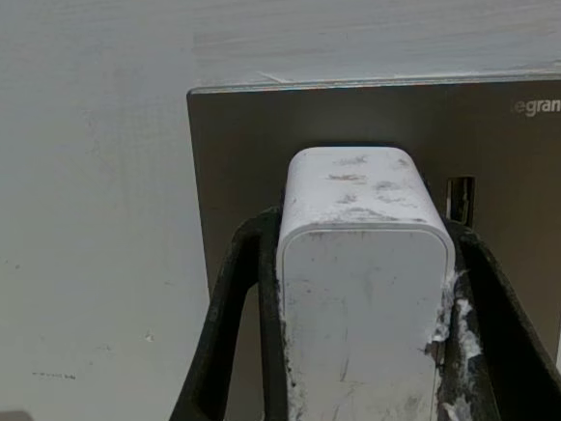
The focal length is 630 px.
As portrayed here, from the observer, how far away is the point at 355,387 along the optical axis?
0.114 metres

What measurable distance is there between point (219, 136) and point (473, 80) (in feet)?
0.204

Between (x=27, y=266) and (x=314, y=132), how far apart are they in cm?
9.3

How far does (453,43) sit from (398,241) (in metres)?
0.071

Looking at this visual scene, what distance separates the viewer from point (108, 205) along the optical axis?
6.99 inches

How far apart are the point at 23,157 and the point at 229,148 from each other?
59 millimetres

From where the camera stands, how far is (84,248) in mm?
182

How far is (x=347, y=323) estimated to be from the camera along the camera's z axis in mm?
112

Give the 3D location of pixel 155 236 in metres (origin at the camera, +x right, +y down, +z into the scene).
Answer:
(-0.035, 0.007, 0.178)

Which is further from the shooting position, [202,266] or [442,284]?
[202,266]

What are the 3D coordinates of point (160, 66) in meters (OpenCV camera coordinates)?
(-0.031, -0.036, 0.166)

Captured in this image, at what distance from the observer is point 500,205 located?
157mm

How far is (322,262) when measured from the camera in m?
0.109

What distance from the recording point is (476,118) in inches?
5.98

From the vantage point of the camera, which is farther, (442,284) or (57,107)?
(57,107)

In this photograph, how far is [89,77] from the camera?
169mm

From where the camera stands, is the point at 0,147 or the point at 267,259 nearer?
the point at 267,259

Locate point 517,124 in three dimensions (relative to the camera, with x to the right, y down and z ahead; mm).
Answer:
(56, -20, 151)

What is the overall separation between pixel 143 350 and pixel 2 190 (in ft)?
0.197

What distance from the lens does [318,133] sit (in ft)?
0.514
